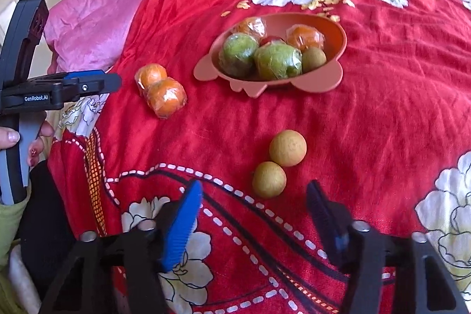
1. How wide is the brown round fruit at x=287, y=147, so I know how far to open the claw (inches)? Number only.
1.0
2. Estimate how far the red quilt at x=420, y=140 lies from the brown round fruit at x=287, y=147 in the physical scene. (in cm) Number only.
9.6
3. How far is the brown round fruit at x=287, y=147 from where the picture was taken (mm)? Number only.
137
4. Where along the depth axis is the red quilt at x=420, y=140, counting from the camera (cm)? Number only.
11.3
